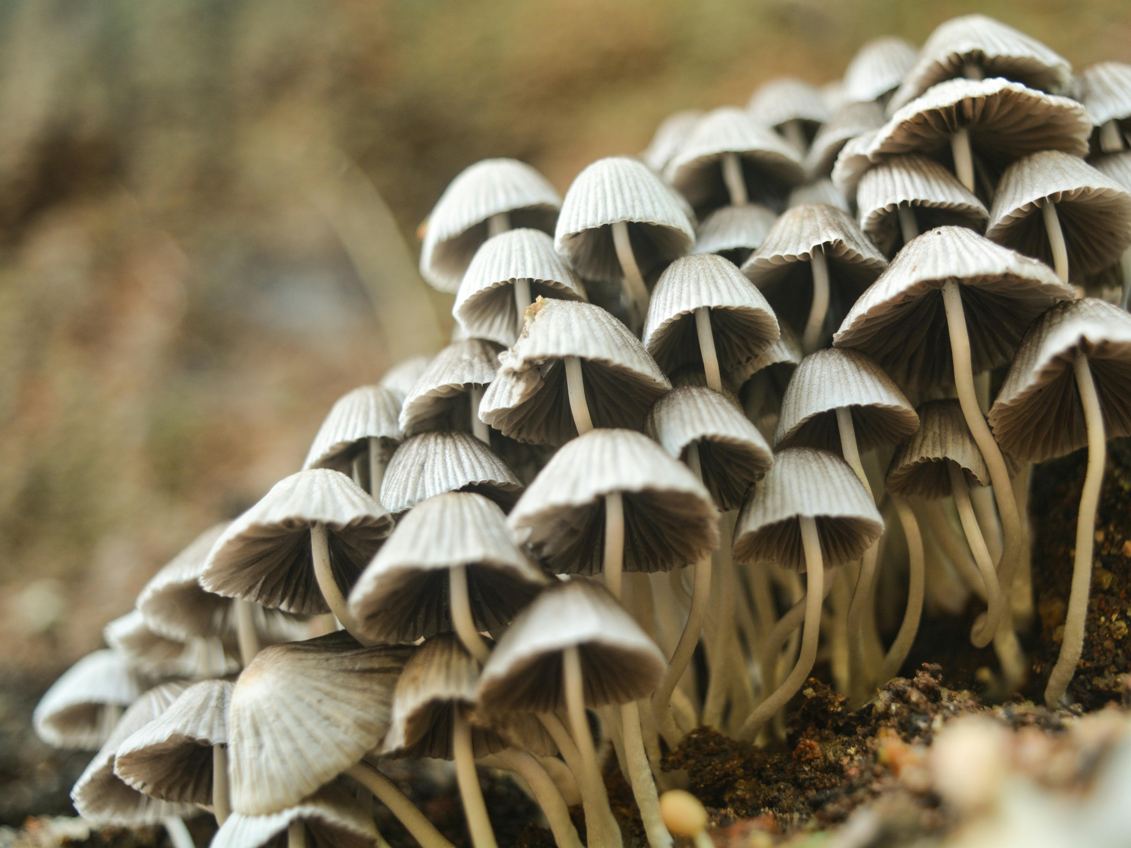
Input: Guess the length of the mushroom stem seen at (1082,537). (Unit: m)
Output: ~0.024 metres
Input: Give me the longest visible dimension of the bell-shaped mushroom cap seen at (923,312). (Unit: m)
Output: ~0.016 metres
